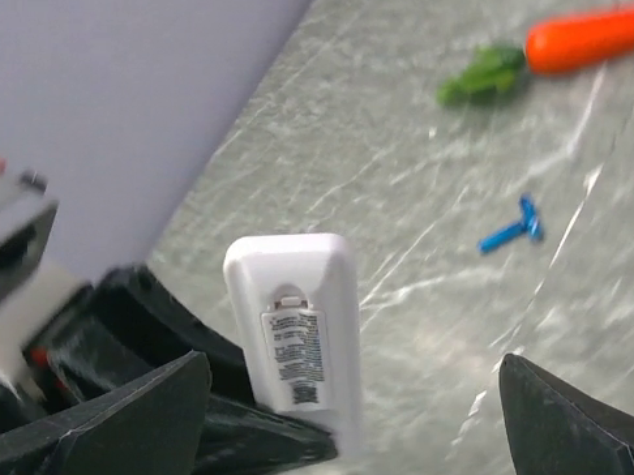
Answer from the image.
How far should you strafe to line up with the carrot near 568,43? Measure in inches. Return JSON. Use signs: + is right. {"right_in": 7.1}
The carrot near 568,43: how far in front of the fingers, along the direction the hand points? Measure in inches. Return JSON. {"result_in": 15.4}
